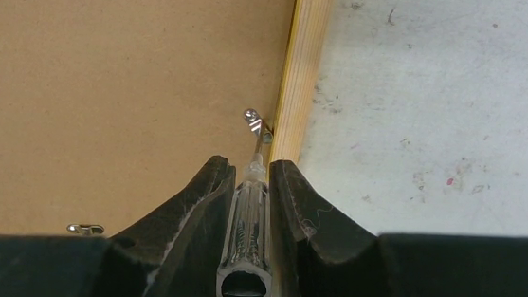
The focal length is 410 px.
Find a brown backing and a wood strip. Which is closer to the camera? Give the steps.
Brown backing: at (75, 9), depth ≈ 19.7 cm
Wood strip: at (298, 99), depth ≈ 22.1 cm
Compare the depths: 19.7 < 22.1
Closer to the camera: brown backing
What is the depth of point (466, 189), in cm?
26.1
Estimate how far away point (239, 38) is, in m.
0.205
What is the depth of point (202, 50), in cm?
20.8
